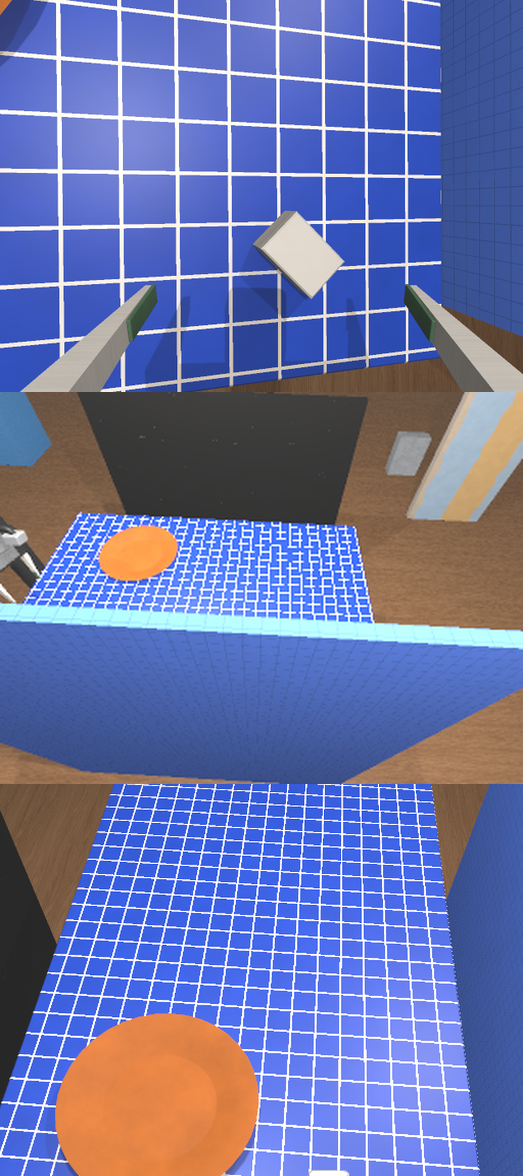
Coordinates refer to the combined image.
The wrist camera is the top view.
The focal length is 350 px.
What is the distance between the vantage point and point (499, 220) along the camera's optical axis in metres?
0.356

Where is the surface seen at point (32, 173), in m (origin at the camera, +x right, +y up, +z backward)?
(-0.131, 0.013, -0.207)

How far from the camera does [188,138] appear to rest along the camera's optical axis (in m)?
0.226

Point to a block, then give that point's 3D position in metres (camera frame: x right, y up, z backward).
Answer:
(298,253), at (0.023, -0.035, -0.210)

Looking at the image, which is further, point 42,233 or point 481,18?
point 481,18

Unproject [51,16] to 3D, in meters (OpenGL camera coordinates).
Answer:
(-0.122, 0.104, -0.211)

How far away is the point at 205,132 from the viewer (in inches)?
8.99

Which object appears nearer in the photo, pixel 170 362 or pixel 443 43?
pixel 170 362

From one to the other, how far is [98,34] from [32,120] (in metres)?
0.064

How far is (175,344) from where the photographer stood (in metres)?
0.221

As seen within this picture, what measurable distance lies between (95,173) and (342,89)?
0.173 m

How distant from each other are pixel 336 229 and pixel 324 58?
0.397ft

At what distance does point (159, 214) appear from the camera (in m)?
0.221

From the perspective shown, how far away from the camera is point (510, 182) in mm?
345

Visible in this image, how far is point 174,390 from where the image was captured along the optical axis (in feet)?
0.722

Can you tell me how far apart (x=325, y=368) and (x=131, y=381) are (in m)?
0.128

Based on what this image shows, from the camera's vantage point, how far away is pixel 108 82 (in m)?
0.217

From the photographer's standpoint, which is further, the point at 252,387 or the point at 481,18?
the point at 252,387
